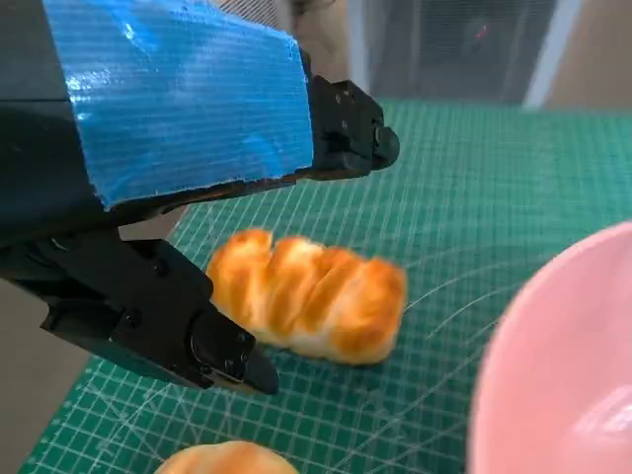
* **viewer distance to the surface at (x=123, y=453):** 19.8 cm
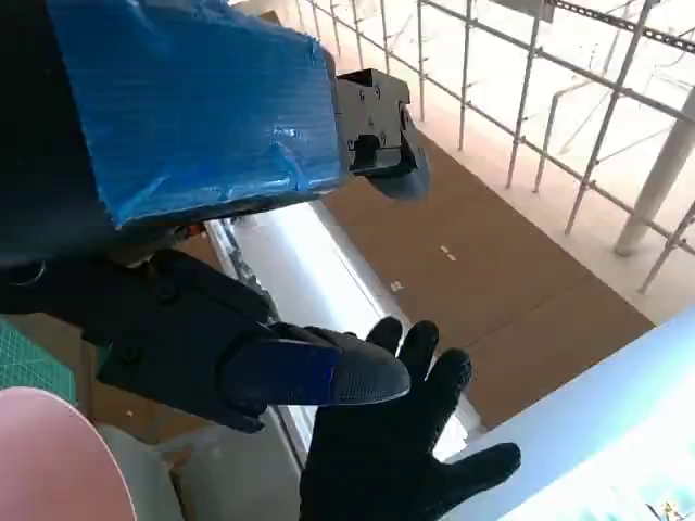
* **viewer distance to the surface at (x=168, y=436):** 154.8 cm
